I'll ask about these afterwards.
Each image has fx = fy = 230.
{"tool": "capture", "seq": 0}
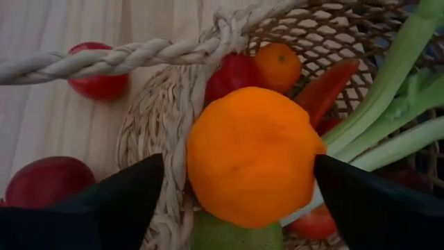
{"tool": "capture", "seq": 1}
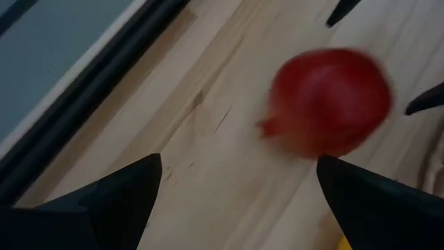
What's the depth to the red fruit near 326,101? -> about 5 inches
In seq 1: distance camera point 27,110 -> about 7 inches
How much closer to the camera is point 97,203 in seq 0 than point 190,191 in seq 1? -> 5 inches
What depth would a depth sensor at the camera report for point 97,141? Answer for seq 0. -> about 13 inches
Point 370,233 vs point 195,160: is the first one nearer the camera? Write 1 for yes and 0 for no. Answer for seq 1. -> 1
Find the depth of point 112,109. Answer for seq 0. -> about 14 inches
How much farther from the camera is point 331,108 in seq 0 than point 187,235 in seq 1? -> 7 inches
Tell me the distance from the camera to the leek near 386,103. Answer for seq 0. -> about 7 inches
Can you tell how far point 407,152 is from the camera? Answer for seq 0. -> about 8 inches
